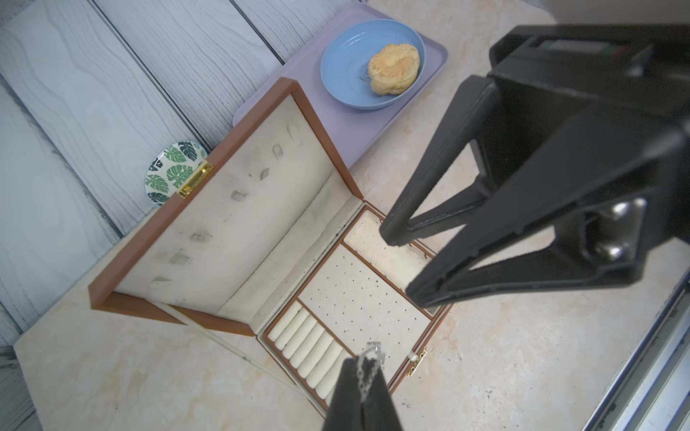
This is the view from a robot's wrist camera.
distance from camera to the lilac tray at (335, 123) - 45.6 centimeters.
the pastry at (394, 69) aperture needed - 8.9 centimeters.
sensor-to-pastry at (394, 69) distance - 42.4 centimeters.
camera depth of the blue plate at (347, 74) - 48.3 centimeters.
